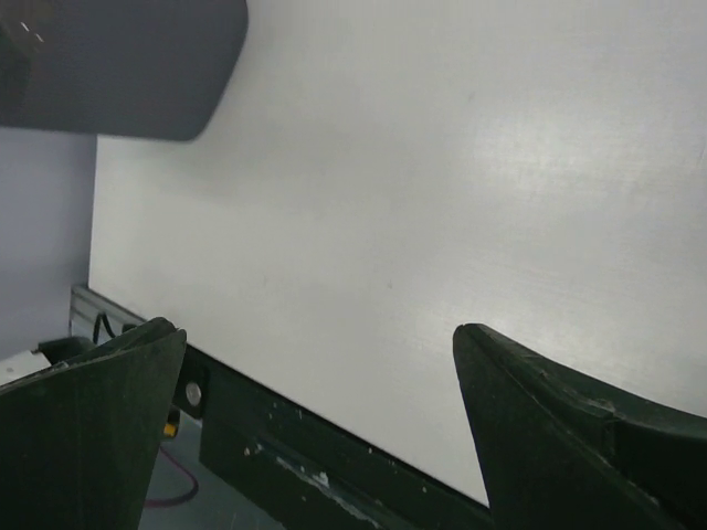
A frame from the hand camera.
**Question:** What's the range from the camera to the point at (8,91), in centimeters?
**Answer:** 38.4 cm

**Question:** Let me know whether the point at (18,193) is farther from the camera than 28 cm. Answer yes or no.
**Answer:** yes

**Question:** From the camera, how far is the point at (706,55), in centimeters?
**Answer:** 28.2 cm

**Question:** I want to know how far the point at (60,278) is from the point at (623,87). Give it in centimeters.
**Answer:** 82.4 cm

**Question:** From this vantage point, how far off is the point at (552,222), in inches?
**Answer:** 13.2 in

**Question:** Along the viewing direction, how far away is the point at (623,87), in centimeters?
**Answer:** 30.7 cm

